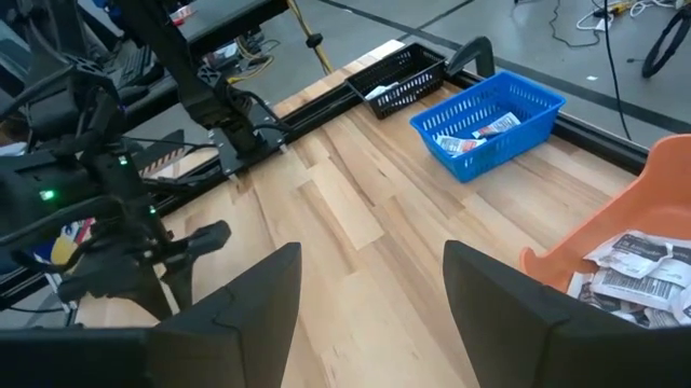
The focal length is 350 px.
### Does reaching the orange bin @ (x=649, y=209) mean moving the hand left or right?
right

### Does reaching the white packet @ (x=644, y=254) mean moving the hand left or right?
It's right for the white packet @ (x=644, y=254).

